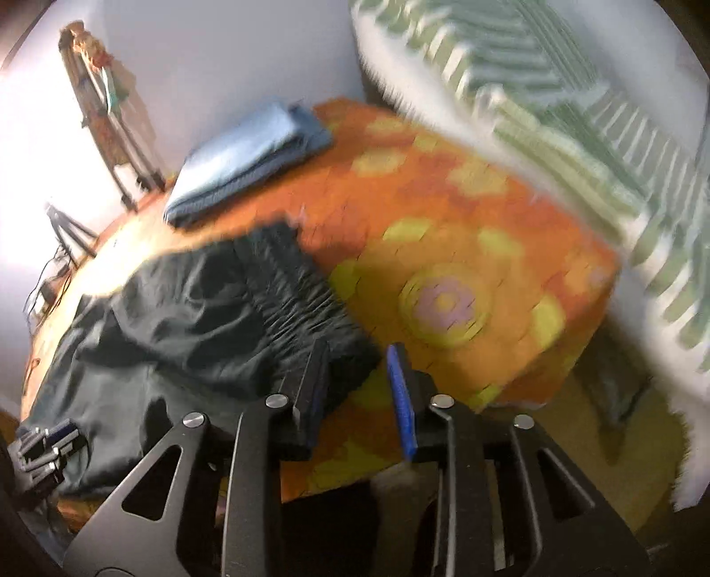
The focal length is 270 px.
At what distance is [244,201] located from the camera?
331mm

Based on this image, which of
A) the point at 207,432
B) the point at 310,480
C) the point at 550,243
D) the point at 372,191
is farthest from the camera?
the point at 372,191

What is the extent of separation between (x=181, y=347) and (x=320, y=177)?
0.259 m

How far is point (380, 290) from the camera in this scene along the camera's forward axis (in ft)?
0.682

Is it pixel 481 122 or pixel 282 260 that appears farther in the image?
pixel 481 122

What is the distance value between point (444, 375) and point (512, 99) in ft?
1.236

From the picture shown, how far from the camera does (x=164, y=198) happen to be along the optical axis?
1.421 feet

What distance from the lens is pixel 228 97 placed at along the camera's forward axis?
45.7cm

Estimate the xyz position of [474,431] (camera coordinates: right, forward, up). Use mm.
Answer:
(33, 62, -40)

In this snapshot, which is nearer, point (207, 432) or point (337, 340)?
point (207, 432)

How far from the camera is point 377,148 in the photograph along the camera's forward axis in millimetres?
346

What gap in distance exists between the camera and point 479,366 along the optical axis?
0.518ft

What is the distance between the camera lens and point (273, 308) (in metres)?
0.149

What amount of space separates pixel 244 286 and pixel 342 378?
0.078 m

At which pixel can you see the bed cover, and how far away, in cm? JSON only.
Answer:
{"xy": [466, 248], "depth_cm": 21.5}

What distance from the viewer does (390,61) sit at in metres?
0.366

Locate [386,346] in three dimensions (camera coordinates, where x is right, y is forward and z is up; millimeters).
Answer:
(23, 180, -41)

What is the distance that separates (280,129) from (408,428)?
0.404 meters
